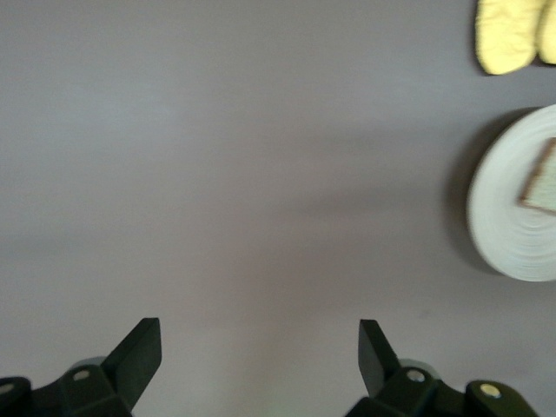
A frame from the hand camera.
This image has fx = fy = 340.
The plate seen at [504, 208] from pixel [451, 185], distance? Roughly 10.3 centimetres.
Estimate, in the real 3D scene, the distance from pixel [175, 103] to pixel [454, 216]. Roughly 49.6 centimetres.
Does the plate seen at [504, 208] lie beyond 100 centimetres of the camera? No.
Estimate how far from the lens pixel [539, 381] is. Roughly 69.6 centimetres.
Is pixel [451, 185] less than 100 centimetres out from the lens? Yes.
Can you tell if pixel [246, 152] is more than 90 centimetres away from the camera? No.
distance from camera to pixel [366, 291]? Roughly 60.0 centimetres.
